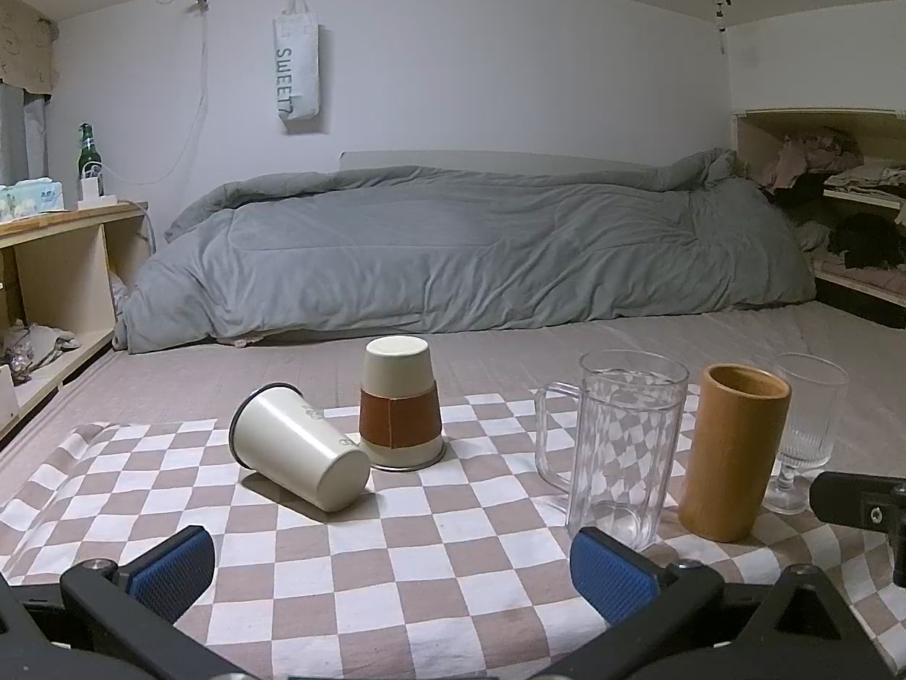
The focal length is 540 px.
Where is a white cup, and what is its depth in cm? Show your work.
Pixel: (278, 437)
Opposite edges: (242, 402), (350, 503)
Apparent size = sqrt((350 - 242)**2 + (503 - 402)**2) = 148 px
Real size ~ 12.4 cm
Distance from the camera = focal length * real size / apparent size = 540 * 12.4 / 148 = 45.2 cm
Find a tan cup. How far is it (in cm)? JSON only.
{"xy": [745, 404], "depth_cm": 30.6}
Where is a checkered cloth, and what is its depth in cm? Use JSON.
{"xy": [443, 574], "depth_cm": 34.7}
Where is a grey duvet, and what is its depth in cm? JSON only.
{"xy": [371, 250], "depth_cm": 115.2}
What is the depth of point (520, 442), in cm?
51.4
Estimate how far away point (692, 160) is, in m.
1.45
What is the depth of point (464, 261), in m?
1.17
